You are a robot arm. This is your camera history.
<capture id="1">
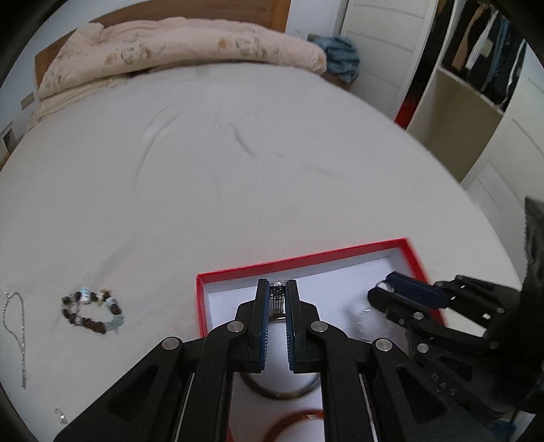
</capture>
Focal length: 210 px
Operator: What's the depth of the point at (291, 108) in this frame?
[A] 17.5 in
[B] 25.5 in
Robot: A
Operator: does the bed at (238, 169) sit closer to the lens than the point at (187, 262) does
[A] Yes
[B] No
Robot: B
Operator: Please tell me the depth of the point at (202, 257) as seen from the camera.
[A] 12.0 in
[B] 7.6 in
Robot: B
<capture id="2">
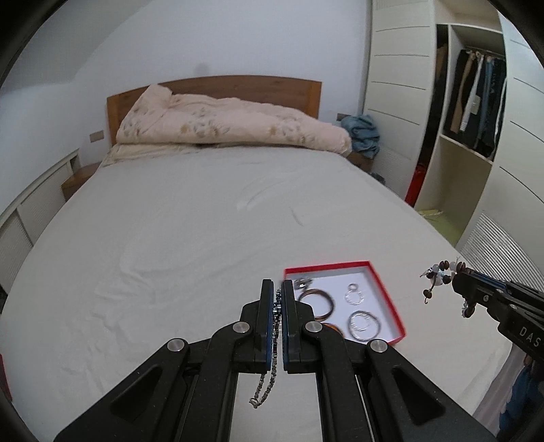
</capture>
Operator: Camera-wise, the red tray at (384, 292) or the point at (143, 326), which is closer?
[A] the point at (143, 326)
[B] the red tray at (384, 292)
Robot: A
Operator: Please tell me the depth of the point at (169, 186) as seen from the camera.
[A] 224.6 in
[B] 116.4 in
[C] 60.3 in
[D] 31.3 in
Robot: D
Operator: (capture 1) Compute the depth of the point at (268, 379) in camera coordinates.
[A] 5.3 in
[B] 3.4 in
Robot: A
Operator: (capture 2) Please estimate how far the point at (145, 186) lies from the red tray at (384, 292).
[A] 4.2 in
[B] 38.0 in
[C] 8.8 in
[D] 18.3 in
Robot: B
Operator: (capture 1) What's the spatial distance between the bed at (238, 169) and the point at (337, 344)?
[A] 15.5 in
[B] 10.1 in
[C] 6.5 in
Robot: B
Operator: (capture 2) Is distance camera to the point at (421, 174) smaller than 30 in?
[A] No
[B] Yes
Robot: A
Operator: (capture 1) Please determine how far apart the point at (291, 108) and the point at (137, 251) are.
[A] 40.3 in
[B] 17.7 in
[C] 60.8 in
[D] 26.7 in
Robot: B
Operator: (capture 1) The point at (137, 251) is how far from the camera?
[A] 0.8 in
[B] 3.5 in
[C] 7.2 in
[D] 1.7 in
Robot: C
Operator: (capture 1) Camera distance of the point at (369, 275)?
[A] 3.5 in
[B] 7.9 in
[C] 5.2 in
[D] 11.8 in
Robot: B
